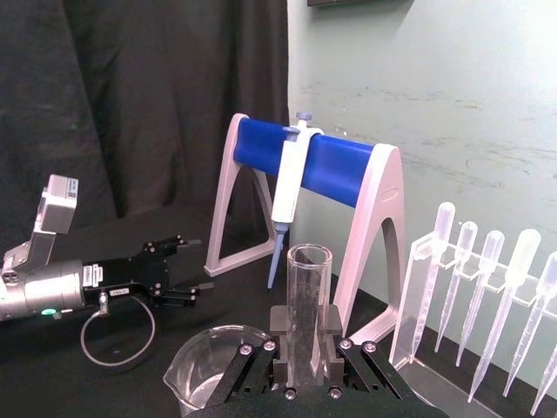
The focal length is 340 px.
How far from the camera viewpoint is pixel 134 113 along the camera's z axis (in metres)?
0.756

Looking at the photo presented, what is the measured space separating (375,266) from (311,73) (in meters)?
0.542

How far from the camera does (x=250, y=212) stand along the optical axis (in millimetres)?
1064

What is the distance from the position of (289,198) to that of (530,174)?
464 millimetres

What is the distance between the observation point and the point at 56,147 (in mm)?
682

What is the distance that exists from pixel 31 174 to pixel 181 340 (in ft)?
1.577

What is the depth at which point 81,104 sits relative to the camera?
68.3 centimetres

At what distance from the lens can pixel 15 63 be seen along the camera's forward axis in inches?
23.52

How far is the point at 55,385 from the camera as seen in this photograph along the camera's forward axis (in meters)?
0.411

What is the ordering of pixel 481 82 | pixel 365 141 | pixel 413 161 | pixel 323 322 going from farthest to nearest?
pixel 365 141 > pixel 413 161 > pixel 481 82 > pixel 323 322

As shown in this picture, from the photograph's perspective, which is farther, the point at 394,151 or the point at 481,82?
the point at 481,82

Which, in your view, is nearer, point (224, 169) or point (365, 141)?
point (224, 169)

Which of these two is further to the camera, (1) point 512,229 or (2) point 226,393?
(1) point 512,229

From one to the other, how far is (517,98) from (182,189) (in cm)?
74.0

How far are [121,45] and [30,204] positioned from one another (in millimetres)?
374

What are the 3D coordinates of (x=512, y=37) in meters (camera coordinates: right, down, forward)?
(0.387, -0.284, 0.562)

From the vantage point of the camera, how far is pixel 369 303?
21.70 inches

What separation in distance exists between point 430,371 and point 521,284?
0.615ft

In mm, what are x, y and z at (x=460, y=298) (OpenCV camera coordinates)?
(403, 196, 751)

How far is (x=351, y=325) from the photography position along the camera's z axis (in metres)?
0.516

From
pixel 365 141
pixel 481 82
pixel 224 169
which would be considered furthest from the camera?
pixel 365 141

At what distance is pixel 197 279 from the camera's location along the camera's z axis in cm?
60.3

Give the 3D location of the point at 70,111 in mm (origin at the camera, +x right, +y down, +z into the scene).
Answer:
(-413, -196, 675)
